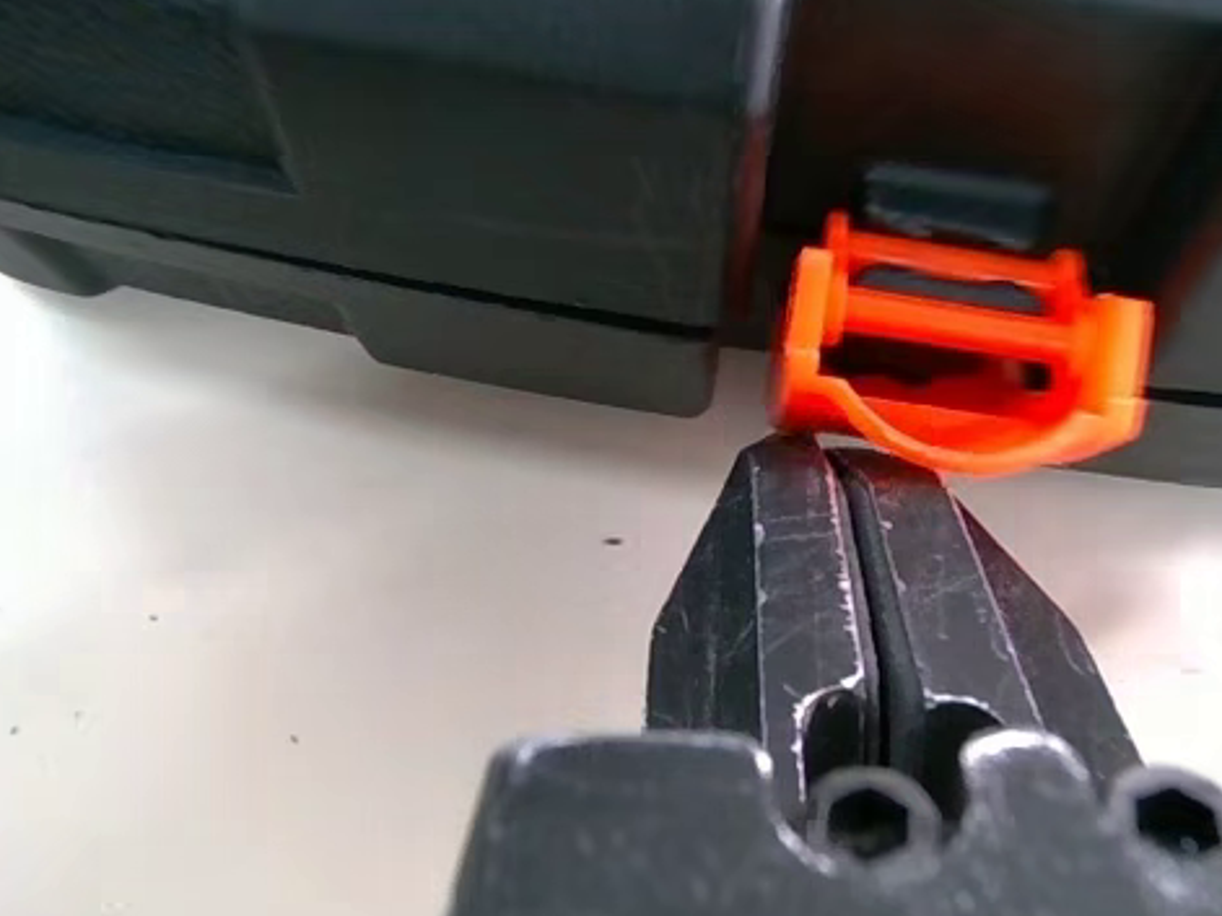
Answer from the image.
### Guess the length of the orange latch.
0.03 m

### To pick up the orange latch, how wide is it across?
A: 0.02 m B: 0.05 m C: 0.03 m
A

